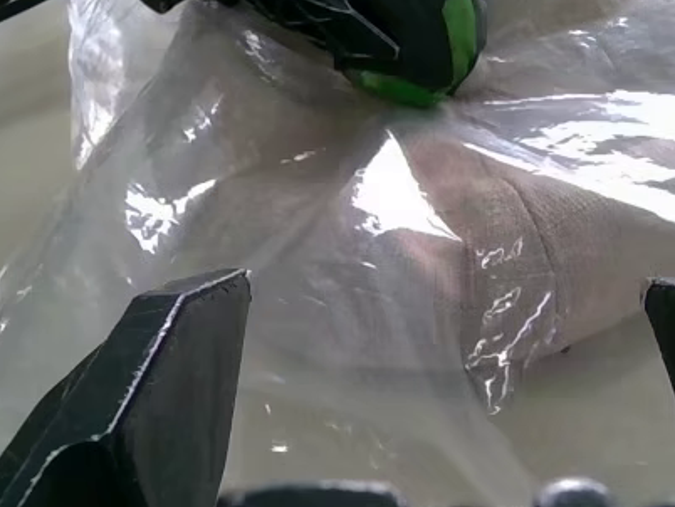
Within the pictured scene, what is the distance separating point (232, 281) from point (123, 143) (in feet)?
0.478

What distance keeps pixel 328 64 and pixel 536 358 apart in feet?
0.409

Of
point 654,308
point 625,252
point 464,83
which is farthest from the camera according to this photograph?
point 464,83

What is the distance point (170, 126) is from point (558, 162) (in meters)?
0.126

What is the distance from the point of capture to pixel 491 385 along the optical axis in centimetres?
14.4

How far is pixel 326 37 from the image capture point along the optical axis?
8.21 inches

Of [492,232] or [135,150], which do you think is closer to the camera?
[492,232]

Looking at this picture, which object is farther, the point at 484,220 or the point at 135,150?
the point at 135,150

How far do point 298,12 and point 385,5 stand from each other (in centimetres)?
2.8

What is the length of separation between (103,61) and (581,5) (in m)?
0.182

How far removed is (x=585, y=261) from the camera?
0.486ft

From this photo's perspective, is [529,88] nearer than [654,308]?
No

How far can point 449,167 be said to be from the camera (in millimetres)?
168

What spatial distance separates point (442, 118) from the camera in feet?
0.624

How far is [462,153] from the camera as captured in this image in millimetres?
169

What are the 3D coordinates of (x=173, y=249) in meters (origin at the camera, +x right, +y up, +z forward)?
(-0.044, 0.001, 0.185)

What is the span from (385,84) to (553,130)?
2.33 inches

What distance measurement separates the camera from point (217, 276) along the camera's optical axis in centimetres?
10.0

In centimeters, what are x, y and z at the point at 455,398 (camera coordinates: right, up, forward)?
(2.6, -3.2, 14.4)

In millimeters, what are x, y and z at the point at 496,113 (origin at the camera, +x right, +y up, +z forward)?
(45, 40, 186)

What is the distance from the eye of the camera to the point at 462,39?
0.193 m

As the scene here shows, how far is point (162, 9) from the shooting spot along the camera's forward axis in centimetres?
21.5

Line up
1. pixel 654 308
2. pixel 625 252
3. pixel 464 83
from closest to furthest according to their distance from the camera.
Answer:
pixel 654 308 → pixel 625 252 → pixel 464 83
